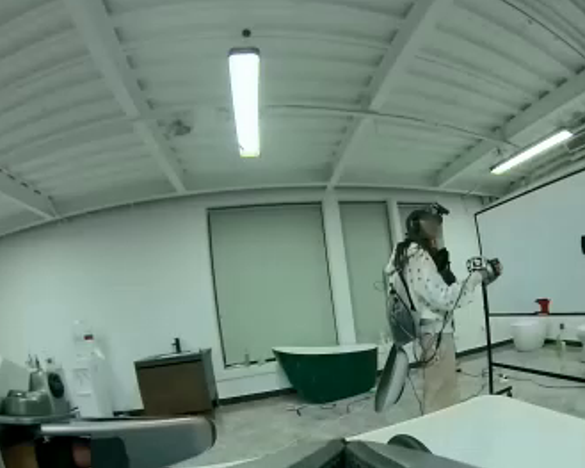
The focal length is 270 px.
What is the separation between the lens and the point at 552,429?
0.543 meters

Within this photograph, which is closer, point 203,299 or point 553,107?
point 553,107

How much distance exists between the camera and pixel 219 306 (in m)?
3.987

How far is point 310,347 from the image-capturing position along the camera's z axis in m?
3.753

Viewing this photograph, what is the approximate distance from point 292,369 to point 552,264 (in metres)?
3.127

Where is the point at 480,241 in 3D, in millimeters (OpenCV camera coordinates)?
(1800, -11, 2240)

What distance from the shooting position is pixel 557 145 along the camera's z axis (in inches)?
114.83

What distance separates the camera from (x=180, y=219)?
4244 mm

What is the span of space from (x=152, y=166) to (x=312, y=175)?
2319 mm

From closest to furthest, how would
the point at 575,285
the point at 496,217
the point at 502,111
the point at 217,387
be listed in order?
the point at 575,285
the point at 496,217
the point at 502,111
the point at 217,387

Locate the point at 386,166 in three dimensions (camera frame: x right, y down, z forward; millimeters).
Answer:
(1464, -1128, 4216)

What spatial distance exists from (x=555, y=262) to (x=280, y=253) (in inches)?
138.96

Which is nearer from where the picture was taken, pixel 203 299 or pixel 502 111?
pixel 502 111

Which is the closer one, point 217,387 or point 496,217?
point 496,217

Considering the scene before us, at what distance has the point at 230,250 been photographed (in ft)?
13.800

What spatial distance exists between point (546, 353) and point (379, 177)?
4.112m

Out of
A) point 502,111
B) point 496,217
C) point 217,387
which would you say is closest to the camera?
point 496,217

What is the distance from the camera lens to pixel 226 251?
419.8 cm

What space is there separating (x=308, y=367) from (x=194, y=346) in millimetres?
1815

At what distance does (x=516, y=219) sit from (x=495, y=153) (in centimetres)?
213.7

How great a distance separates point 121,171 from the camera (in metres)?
3.797

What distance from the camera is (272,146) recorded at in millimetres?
3718

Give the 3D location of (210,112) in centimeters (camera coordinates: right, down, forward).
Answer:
(-88.8, -131.1, 293.4)
